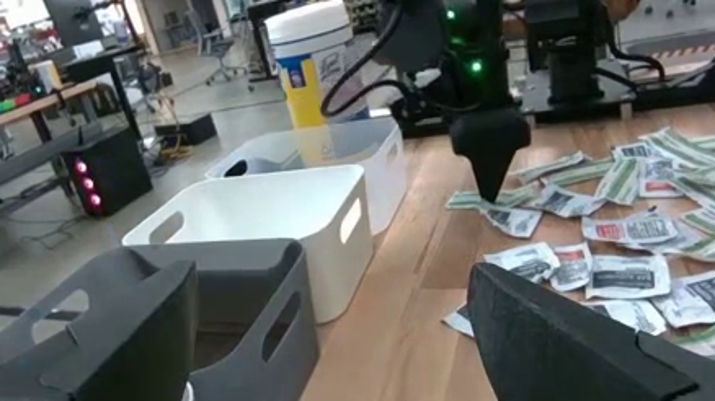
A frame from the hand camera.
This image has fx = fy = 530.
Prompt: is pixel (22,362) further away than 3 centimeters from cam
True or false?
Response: True.

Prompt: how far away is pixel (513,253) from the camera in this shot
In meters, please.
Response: 0.45 meters.

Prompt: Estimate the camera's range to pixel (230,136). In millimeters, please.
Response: 4339 millimeters.

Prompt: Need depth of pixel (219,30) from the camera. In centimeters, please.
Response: 553 centimeters.

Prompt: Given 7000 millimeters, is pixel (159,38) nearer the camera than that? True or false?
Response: True.

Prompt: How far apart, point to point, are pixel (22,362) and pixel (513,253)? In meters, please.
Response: 0.42 meters.

